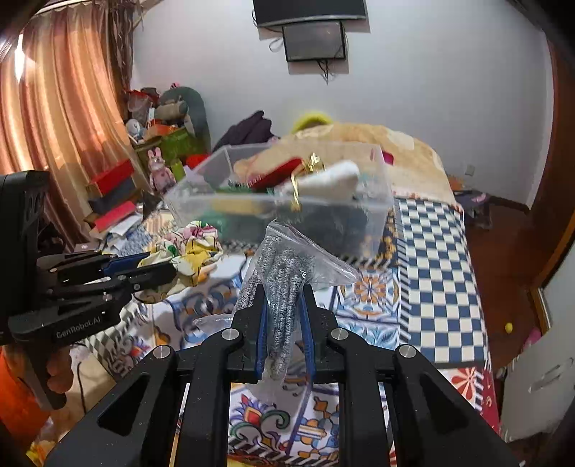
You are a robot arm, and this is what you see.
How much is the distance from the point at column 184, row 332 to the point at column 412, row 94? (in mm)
approximately 1691 mm
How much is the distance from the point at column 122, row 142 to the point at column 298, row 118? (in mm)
approximately 1431 mm
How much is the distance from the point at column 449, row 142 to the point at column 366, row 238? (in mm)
approximately 1657 mm
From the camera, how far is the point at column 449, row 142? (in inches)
approximately 46.1 in
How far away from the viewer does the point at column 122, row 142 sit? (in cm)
approximately 135.0 cm
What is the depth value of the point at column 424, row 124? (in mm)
approximately 1173 mm
